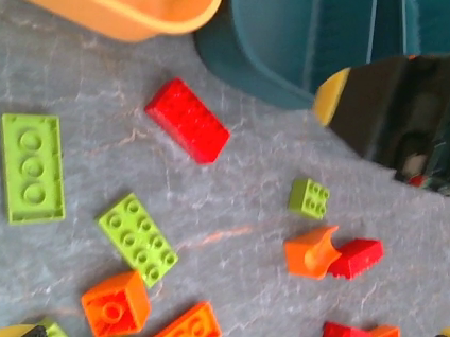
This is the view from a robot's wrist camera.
Which half of the photo could be discarded by mistake without losing the lime green square brick at [308, 200], right or left?
left

Say the lime green lego at [30, 137] is blown rightward. Does it drift toward the edge or the middle of the image?
the middle

Which vertical rule-of-thirds line is the lime green square brick at [308, 200] farther from: left or right?
left

If pixel rows were numbered from the bottom of the photo upward, which of the lime green square brick at [308, 200] or the red lego at [178, 111] would sit on a lower-numbered row?
the lime green square brick

To keep the lime green lego at [30, 137] from colliding with the red lego at [178, 111], which sideways direction in the image should it not be moved, right or left?
right

